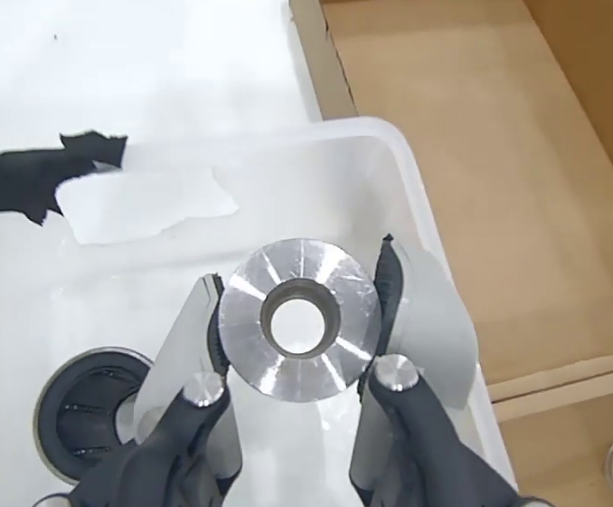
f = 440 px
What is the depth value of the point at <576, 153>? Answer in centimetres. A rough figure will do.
31
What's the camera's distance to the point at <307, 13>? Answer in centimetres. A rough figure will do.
29
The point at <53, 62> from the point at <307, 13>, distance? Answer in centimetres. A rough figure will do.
18
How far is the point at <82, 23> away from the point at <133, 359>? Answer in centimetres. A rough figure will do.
29
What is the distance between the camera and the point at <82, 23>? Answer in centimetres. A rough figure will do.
33
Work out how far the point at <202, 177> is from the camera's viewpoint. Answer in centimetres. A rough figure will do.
19
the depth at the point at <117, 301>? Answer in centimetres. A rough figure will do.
24
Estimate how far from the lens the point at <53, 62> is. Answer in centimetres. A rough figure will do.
31
